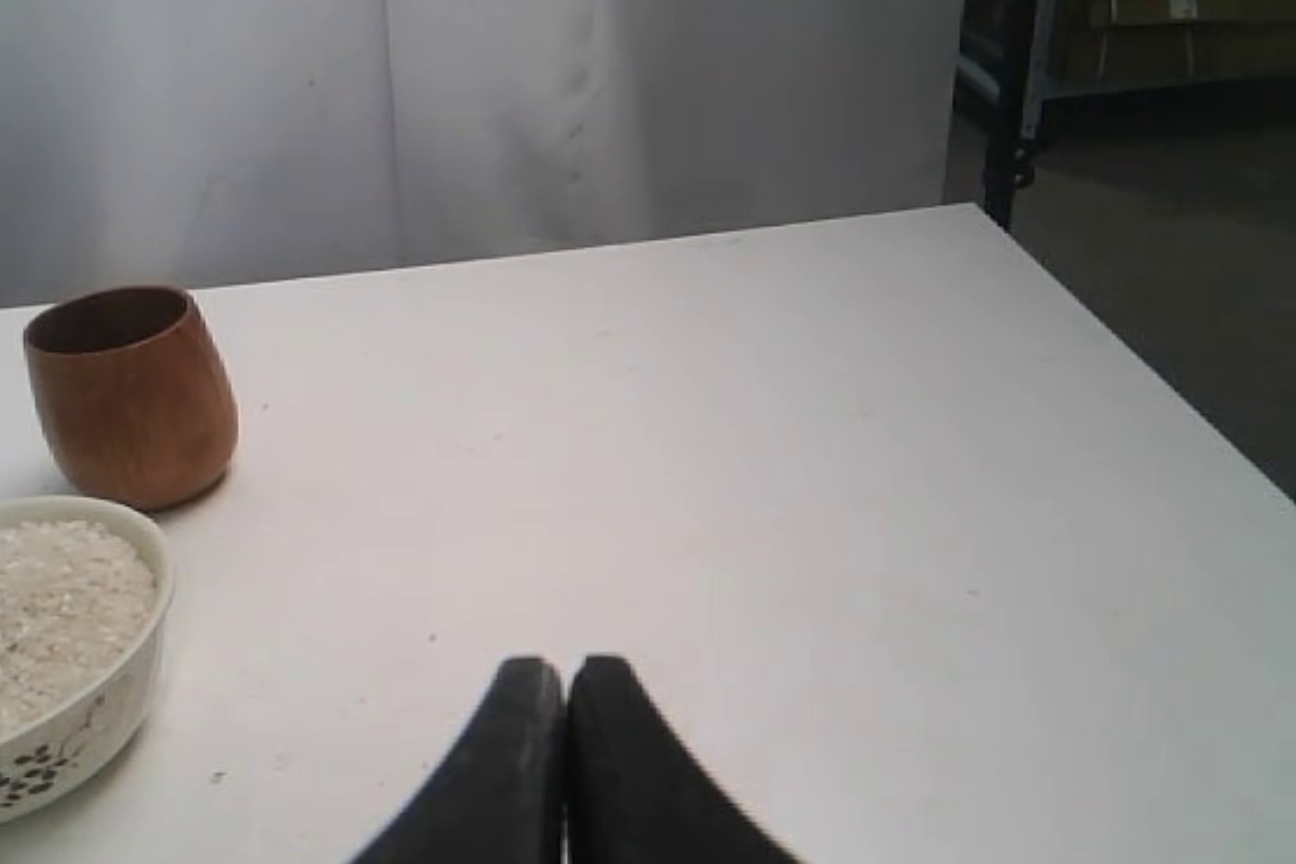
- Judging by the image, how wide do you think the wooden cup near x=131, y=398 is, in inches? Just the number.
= 2.8
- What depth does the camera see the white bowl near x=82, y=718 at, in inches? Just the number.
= 12.3
